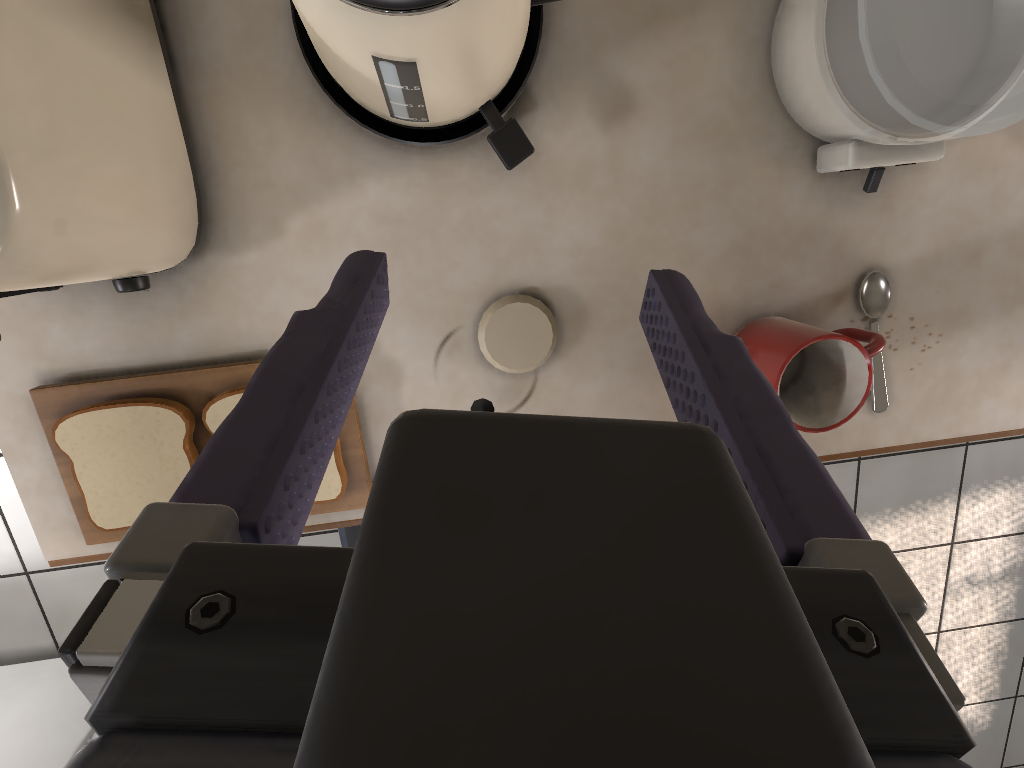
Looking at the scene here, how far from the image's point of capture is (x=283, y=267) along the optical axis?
18.32 inches

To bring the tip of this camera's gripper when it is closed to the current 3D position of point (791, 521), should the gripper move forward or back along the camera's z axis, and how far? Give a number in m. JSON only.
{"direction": "back", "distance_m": 0.080}

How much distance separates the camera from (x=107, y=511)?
484mm

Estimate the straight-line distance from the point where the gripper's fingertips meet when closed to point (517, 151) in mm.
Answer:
291

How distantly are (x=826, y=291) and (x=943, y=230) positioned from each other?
0.117m

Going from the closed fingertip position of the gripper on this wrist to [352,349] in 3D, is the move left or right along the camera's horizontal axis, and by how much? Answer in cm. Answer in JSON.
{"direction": "left", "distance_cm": 3.7}

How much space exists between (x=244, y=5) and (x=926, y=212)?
59.2 centimetres

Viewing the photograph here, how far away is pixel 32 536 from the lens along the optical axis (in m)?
1.444

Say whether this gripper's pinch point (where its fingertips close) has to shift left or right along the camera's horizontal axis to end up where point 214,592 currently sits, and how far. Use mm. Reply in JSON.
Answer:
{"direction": "left", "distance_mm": 33}

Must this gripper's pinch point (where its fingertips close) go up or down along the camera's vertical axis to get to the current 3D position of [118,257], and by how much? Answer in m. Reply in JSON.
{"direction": "up", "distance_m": 0.050}

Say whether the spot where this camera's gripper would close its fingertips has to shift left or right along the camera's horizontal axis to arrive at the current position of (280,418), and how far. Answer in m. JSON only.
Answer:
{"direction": "left", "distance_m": 0.042}

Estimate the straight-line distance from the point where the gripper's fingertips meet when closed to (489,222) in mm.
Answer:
323

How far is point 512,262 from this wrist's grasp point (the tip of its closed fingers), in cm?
32.5

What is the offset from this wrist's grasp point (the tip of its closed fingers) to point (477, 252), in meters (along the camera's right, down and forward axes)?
(-0.031, -0.083, 0.310)

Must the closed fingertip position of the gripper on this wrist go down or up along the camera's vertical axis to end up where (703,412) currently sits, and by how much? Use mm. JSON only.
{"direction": "down", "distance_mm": 35}

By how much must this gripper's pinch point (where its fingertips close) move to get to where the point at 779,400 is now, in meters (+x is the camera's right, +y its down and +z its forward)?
(0.052, 0.032, -0.054)

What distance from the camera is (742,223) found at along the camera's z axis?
19.30 inches

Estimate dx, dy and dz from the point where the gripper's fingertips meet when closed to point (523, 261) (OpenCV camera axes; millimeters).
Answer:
(8, -77, 316)

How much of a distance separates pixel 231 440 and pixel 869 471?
6.214 feet

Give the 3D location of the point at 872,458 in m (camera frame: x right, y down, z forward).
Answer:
(1.044, 0.216, 1.612)
